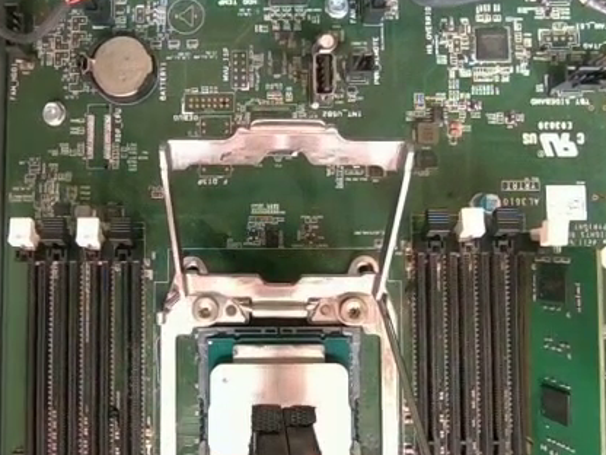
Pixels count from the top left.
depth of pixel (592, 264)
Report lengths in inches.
6.4 in.
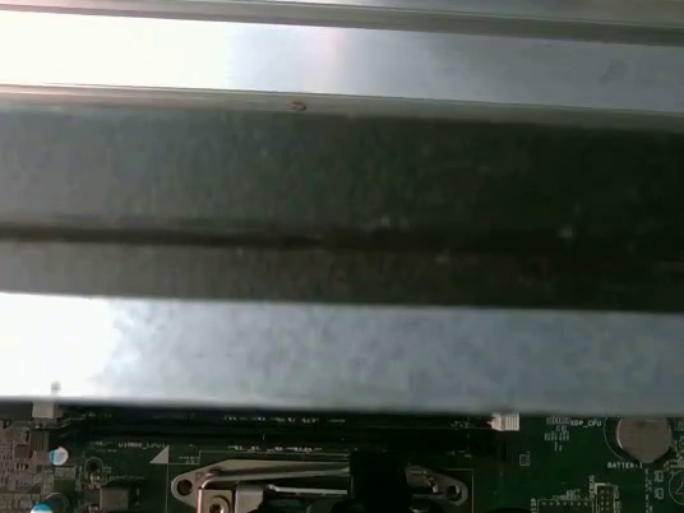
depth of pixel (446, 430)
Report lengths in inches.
6.9 in.
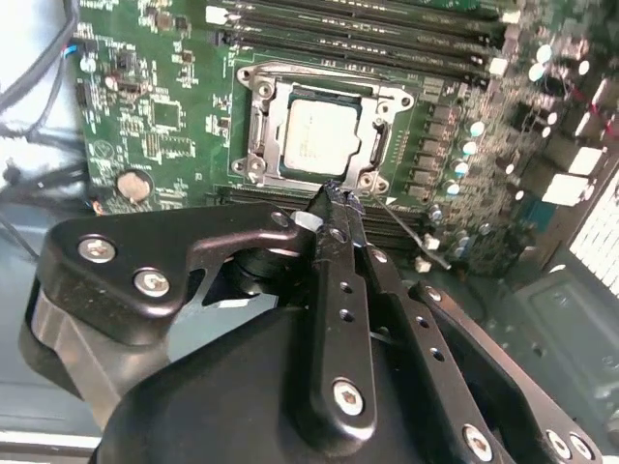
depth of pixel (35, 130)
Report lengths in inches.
9.7 in.
